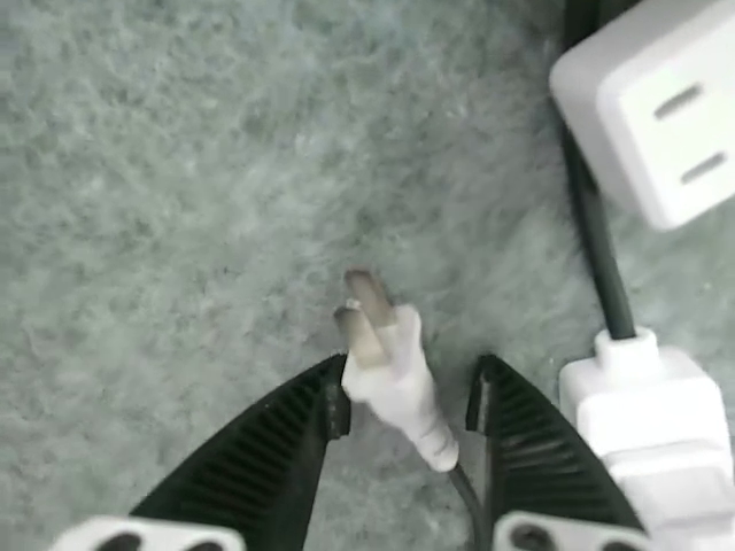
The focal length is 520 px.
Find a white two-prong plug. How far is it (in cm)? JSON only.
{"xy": [389, 365], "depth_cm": 10.4}
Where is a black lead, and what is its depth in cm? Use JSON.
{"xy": [597, 230], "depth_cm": 10.5}
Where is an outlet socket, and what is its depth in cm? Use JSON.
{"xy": [655, 109], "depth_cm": 7.4}
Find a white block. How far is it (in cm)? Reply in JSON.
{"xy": [643, 426], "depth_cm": 10.5}
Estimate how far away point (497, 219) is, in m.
0.107
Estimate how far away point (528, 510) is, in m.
0.080
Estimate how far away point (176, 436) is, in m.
0.137
